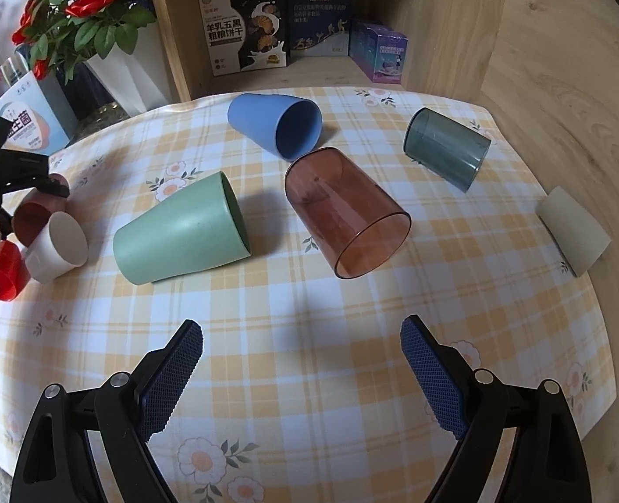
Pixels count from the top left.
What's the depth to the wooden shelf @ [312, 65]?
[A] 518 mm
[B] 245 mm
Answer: A
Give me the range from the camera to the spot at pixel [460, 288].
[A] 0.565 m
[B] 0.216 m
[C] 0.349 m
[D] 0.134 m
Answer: B
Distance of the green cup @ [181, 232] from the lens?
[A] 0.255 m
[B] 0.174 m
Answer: B
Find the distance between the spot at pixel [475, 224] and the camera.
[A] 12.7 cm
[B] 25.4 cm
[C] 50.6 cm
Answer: B
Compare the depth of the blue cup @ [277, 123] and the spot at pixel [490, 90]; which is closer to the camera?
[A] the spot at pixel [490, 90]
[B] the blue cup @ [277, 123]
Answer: B
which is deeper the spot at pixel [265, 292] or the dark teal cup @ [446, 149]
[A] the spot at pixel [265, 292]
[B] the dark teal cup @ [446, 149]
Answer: B
